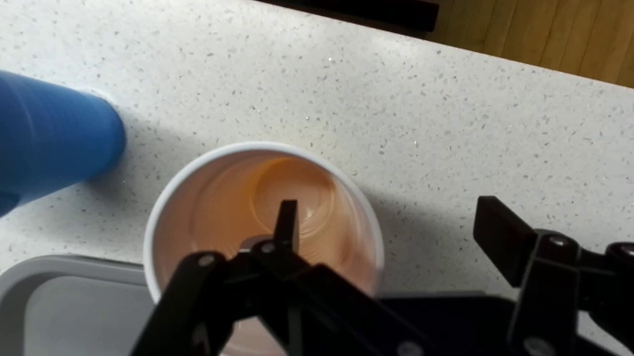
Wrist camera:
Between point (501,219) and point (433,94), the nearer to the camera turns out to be point (501,219).
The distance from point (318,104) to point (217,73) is 0.071 m.
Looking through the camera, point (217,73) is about 0.244 m away.
